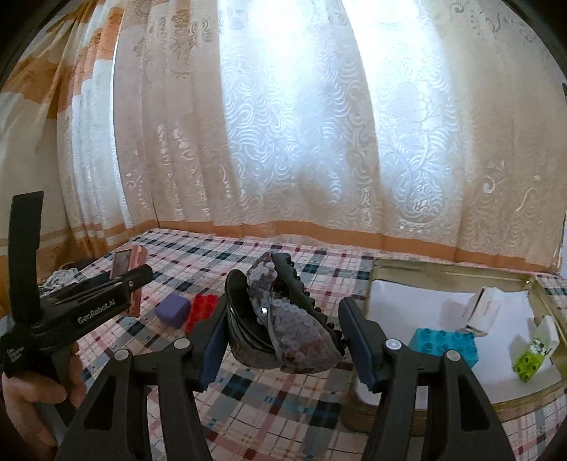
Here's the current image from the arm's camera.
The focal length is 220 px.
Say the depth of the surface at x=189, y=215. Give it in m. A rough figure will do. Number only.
0.51
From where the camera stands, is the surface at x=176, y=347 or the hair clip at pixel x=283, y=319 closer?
surface at x=176, y=347
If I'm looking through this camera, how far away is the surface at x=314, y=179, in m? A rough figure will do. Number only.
0.37
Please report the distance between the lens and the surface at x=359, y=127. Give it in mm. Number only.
277
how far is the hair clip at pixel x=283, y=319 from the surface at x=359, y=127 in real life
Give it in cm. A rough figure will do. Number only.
30
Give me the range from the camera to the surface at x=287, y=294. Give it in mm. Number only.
101
